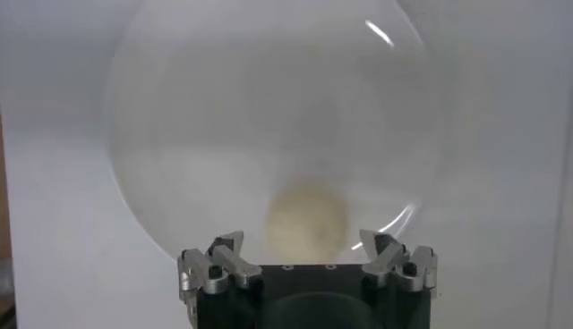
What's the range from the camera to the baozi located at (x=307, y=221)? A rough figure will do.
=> 31 centimeters
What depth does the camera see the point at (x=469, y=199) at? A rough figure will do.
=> 34 centimeters
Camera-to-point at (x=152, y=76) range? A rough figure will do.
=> 27 centimeters
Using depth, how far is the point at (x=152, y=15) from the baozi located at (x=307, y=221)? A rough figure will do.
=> 24 centimeters
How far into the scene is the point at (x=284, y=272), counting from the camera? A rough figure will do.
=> 16 centimeters
